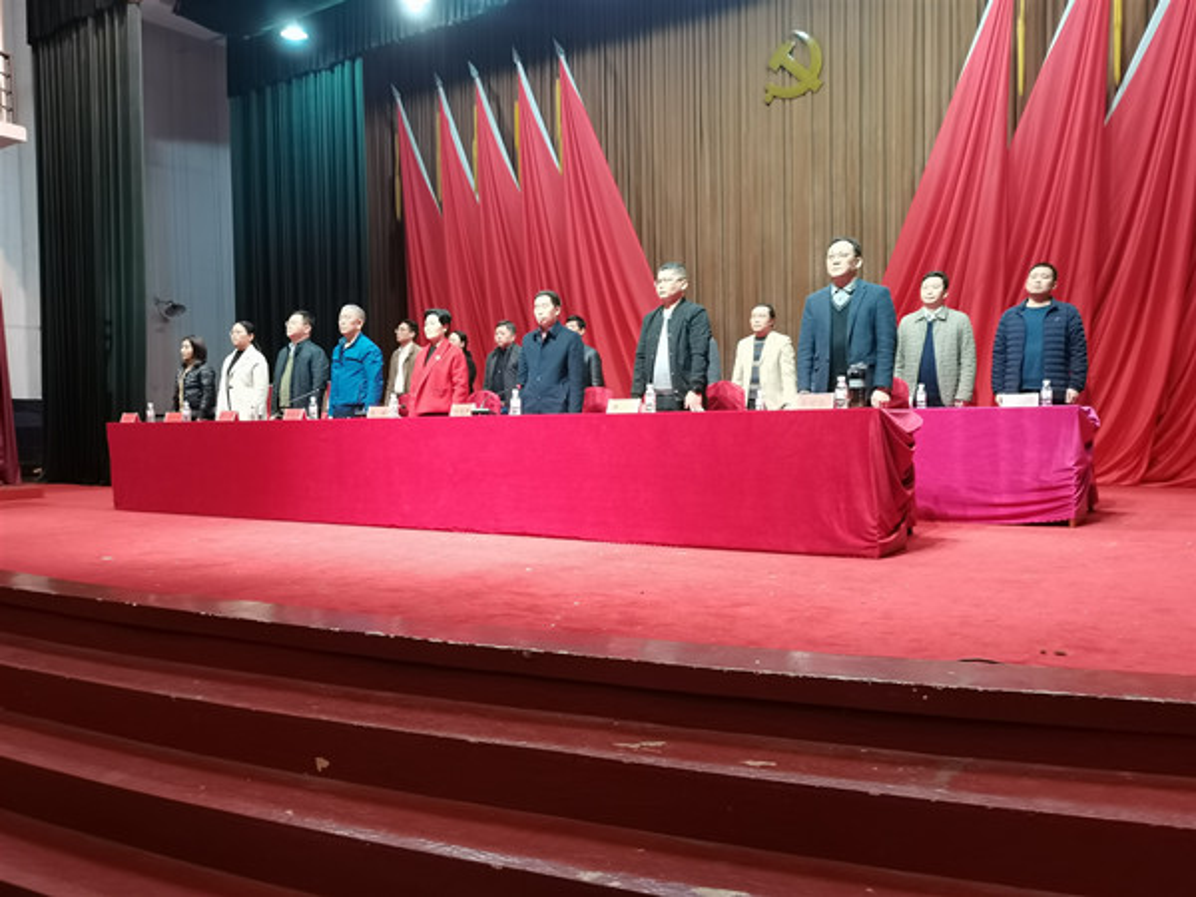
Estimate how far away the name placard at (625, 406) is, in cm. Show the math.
Opposite edges: (606, 406), (641, 406)
Real span ≈ 21.0 cm
Span in pixels = 641 - 606 = 35 px
Focal length ≈ 970 px
Distance = focal length * real span / span in pixels = 970 * 21.0 / 35 = 582.0 cm
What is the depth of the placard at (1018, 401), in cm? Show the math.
Opposite edges: (996, 401), (1040, 399)
Real span ≈ 28.9 cm
Span in pixels = sqrt((1040 - 996)^2 + (401 - 399)^2) = 44 px
Distance = focal length * real span / span in pixels = 970 * 28.9 / 44 = 637.1 cm
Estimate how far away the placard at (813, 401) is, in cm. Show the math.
Opposite edges: (794, 401), (834, 401)
Real span ≈ 21.0 cm
Span in pixels = 834 - 794 = 40 px
Distance = focal length * real span / span in pixels = 970 * 21.0 / 40 = 509.2 cm
